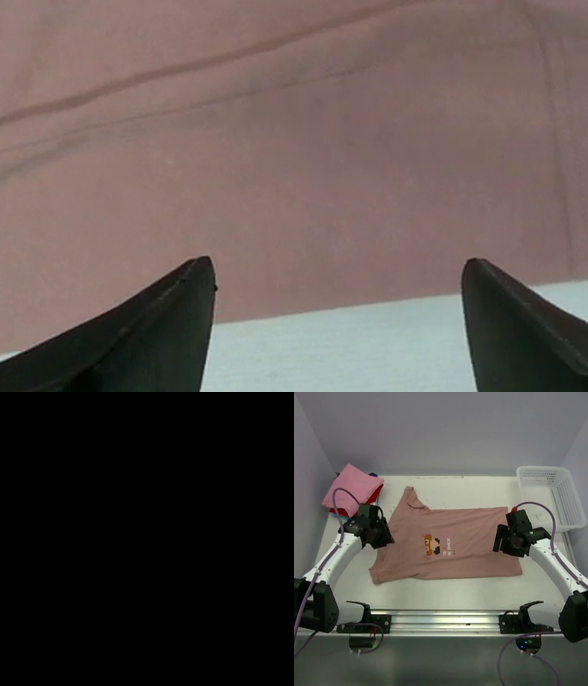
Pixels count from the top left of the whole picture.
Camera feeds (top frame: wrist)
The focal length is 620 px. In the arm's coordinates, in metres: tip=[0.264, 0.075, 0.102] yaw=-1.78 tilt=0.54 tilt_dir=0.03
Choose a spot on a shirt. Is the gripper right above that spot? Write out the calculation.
Shirt: at (223, 19)
Where the gripper would land: (374, 160)
Offset right in the picture ≈ -0.056 m
Offset up in the picture ≈ 0.052 m
Picture right, in the arm's axes = (cos(yaw), sin(yaw)) = (cos(-1.78), sin(-1.78)) = (-0.208, -0.978)
Picture up, in the arm's axes = (-sin(yaw), cos(yaw)) = (0.978, -0.208)
Move = offset right × picture right + offset up × picture up = -0.056 × (-0.208, -0.978) + 0.052 × (0.978, -0.208) = (0.063, 0.044) m
Target = tip + move = (0.264, 0.075) + (0.063, 0.044) = (0.327, 0.119) m
Length of the move = √(0.063² + 0.044²) = 0.077 m
Lined up (within 0.02 m)? 0.077 ≥ 0.02, so no
